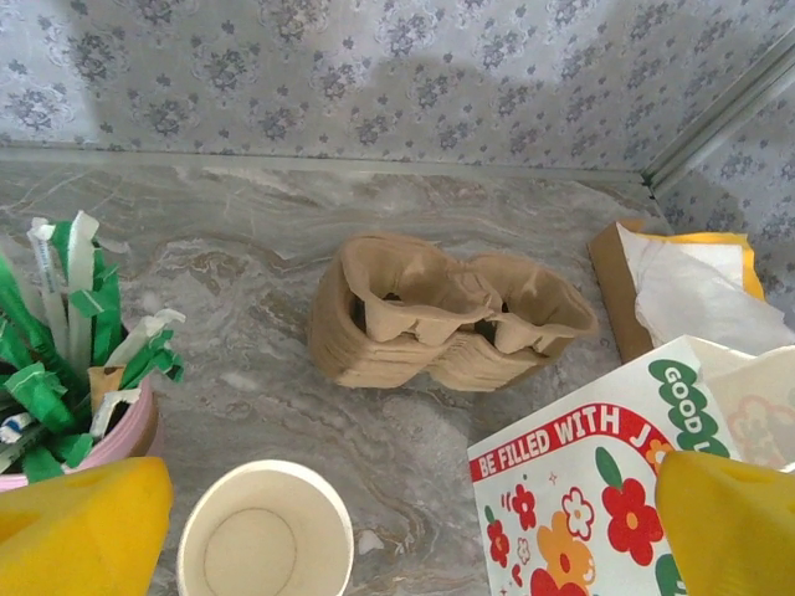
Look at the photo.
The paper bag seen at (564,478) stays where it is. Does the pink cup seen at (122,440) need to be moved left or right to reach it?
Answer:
right
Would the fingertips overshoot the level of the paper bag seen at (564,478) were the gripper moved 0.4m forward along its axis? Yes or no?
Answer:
Yes.
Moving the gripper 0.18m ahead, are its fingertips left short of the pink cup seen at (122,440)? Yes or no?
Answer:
No.
